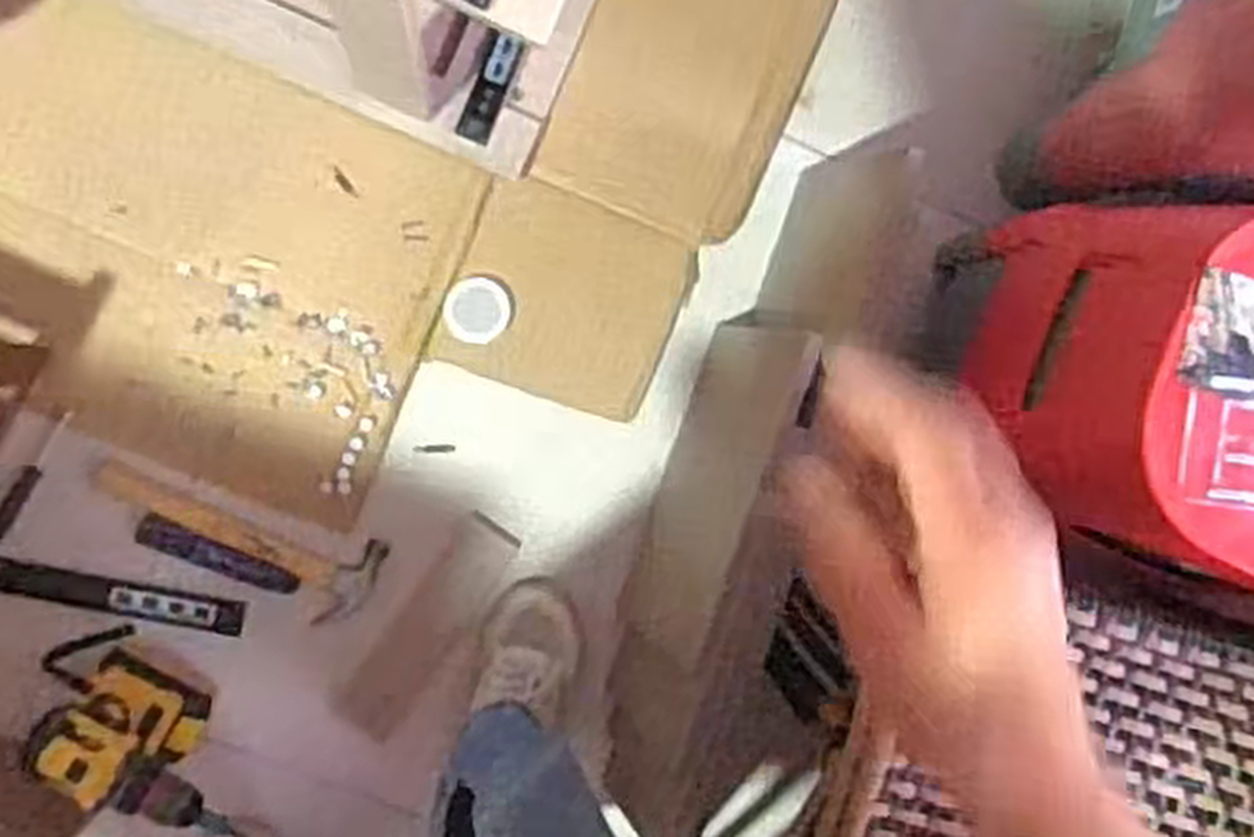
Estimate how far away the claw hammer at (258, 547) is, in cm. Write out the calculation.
Opposite edges: (93, 475), (382, 568)
Real size across the line of sight ~ 29.8 cm
Apparent size = sqrt((382 - 93)**2 + (568 - 475)**2) = 304 px
Focal length ~ 1260 px
Depth = focal length * real size / apparent size = 1260 * 29.8 / 304 = 123.5 cm
